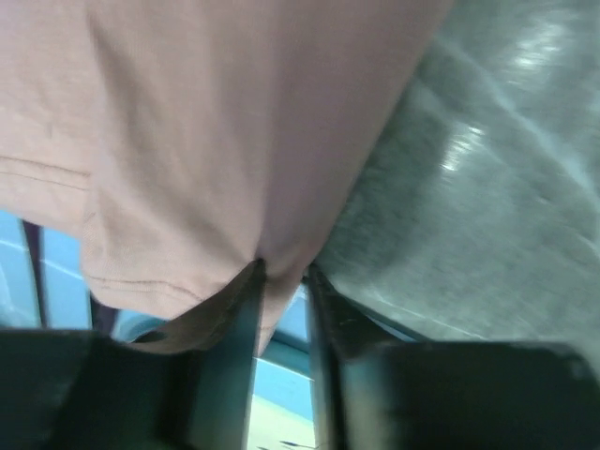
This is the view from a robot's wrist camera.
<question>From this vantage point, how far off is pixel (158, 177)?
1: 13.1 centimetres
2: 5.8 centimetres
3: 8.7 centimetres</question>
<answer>1</answer>
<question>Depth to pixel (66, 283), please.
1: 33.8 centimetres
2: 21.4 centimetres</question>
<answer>2</answer>
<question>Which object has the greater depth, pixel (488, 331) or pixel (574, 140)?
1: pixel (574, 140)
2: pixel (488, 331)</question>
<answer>2</answer>
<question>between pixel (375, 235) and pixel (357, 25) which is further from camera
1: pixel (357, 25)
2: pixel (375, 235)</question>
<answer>2</answer>
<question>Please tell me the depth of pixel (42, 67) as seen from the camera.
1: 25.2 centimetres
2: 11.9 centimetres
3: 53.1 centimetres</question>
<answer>2</answer>
